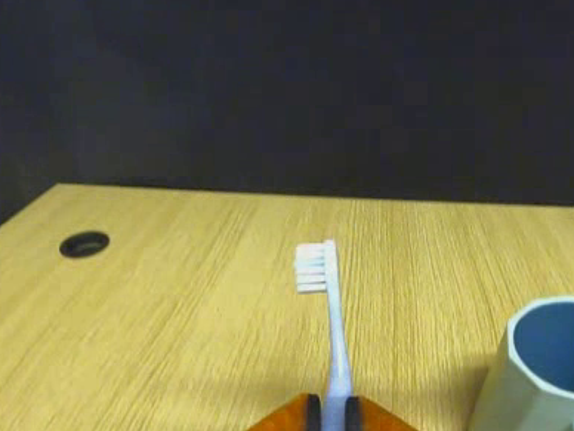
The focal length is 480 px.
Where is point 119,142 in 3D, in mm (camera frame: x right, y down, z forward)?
(-209, -99, 553)

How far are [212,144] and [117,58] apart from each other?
0.518 feet

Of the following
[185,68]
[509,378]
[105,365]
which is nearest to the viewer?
[509,378]

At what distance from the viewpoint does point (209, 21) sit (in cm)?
43.7

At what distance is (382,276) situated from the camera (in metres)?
0.41

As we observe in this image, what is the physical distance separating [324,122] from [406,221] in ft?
0.49

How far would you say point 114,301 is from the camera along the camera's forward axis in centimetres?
39.5

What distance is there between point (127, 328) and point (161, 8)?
1.153ft

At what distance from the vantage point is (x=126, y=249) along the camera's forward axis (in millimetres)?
471

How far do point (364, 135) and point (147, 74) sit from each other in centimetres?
25.1

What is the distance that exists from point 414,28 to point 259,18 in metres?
0.15

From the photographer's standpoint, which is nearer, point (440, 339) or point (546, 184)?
point (440, 339)

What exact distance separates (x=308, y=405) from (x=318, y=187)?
16.54 inches

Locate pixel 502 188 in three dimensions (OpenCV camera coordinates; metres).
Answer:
(0.243, -0.033, 0.495)

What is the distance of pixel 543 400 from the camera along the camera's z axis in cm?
17.0

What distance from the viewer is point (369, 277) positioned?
16.24 inches

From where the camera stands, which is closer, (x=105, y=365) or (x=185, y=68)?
(x=105, y=365)

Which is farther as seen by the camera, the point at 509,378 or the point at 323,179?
the point at 323,179

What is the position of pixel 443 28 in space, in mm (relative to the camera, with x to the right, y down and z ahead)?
(145, -200, 398)

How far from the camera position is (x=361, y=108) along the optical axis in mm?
469

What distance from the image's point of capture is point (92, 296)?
0.40 metres

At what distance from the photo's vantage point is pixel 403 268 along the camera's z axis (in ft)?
1.38

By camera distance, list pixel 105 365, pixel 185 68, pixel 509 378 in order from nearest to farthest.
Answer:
pixel 509 378 < pixel 105 365 < pixel 185 68
